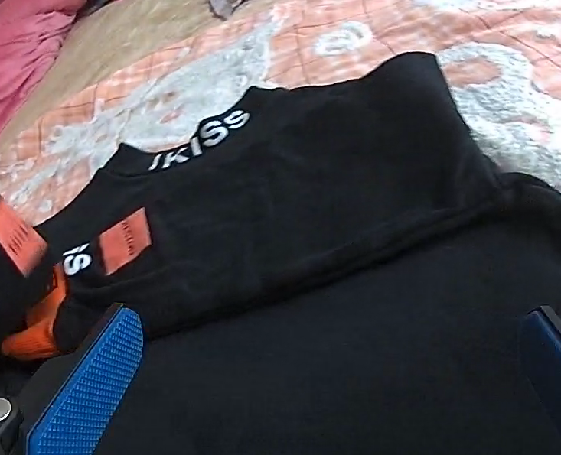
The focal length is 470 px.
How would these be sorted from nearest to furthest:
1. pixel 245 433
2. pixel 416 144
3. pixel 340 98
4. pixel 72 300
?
pixel 245 433
pixel 416 144
pixel 72 300
pixel 340 98

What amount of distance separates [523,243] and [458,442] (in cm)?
9.3

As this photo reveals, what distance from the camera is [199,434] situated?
190 mm

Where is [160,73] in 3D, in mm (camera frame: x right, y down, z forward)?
(-163, -201, 588)

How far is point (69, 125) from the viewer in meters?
0.597

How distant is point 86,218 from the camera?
0.369 m

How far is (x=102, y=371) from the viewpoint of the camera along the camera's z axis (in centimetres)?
9.8

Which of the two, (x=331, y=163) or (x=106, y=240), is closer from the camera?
(x=331, y=163)

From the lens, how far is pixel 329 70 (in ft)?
1.333

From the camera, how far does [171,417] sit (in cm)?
20.4

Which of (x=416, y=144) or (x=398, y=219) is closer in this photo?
(x=398, y=219)

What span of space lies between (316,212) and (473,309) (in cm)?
11.2

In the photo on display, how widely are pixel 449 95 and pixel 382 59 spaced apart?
0.418 feet

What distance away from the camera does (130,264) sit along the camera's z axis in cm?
30.6

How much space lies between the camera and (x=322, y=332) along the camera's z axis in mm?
210

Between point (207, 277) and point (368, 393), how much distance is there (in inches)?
4.70

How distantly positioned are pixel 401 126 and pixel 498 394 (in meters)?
0.175

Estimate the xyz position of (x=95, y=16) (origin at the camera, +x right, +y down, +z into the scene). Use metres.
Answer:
(-0.685, -0.734, 1.477)

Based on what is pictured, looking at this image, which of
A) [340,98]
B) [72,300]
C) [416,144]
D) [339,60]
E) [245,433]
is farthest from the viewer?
[339,60]

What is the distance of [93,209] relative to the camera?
0.372 meters

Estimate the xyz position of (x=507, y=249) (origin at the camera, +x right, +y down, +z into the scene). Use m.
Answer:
(0.100, 0.012, 0.192)

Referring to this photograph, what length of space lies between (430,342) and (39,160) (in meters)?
0.575

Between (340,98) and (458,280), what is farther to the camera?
(340,98)
